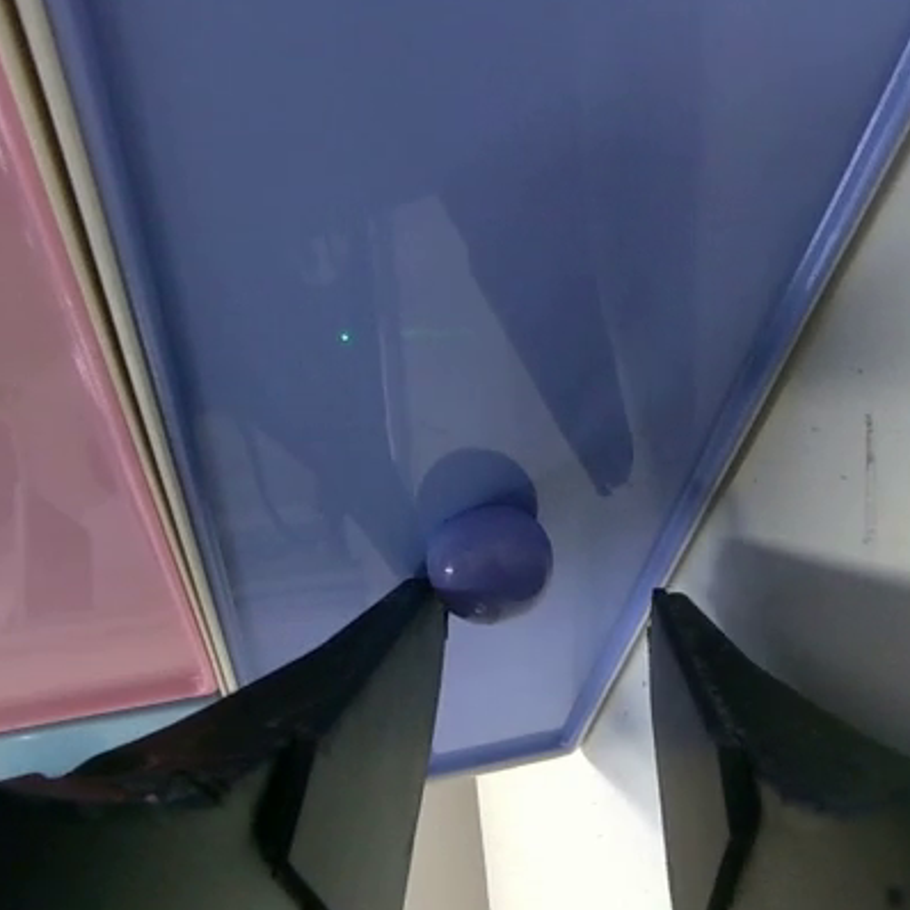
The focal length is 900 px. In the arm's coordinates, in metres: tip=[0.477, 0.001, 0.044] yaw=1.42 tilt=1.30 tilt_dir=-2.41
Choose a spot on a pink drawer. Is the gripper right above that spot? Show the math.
Pink drawer: pixel (17, 597)
Going straight down, the gripper lands at: (541, 604)
Error right in the image ≈ 0.006 m (measured in the arm's xy plane; from this camera angle, the point appears left of the landing spot)
Error up in the image ≈ 0.011 m
Image right, in the arm's axes = (cos(yaw), sin(yaw)) = (cos(1.42), sin(1.42)) = (0.150, 0.989)
Image up, in the arm's axes = (-sin(yaw), cos(yaw)) = (-0.989, 0.150)
Move = error right × image right + error up × image up = 0.006 × (0.150, 0.989) + 0.011 × (-0.989, 0.150) = (-0.010, 0.008) m
New position = tip + move = (0.477, 0.001) + (-0.010, 0.008) = (0.467, 0.009) m
Distance to move = √((-0.010)² + 0.008²) = 0.013 m
Lined up (within 0.02 m)? 0.013 < 0.02, so yes
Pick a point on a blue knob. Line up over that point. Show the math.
Blue knob: pixel (490, 559)
Going straight down, the gripper lands at: (541, 604)
Error right in the image ≈ 0.014 m (measured in the arm's xy plane; from this camera angle, the point appears left of the landing spot)
Error up in the image ≈ 0.013 m
Image right, in the arm's axes = (cos(yaw), sin(yaw)) = (cos(1.42), sin(1.42)) = (0.150, 0.989)
Image up, in the arm's axes = (-sin(yaw), cos(yaw)) = (-0.989, 0.150)
Move = error right × image right + error up × image up = 0.014 × (0.150, 0.989) + 0.013 × (-0.989, 0.150) = (-0.011, 0.016) m
New position = tip + move = (0.477, 0.001) + (-0.011, 0.016) = (0.466, 0.017) m
Distance to move = √((-0.011)² + 0.016²) = 0.019 m
Lined up before the move (within 0.02 m)? 0.019 < 0.02, so yes
